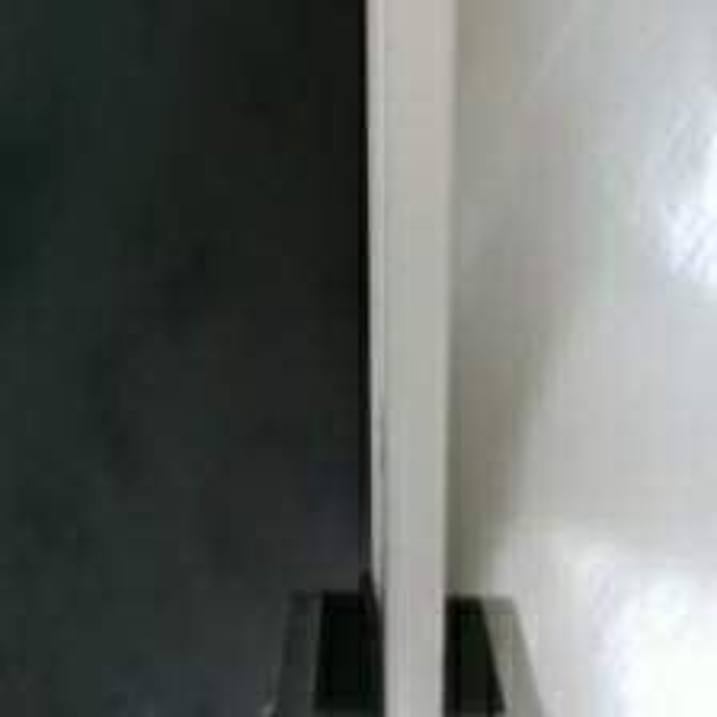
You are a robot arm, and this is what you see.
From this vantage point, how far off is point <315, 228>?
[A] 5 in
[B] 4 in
A
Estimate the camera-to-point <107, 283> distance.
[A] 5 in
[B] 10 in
A
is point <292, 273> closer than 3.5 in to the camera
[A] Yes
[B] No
B
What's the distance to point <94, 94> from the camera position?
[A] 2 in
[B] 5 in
B
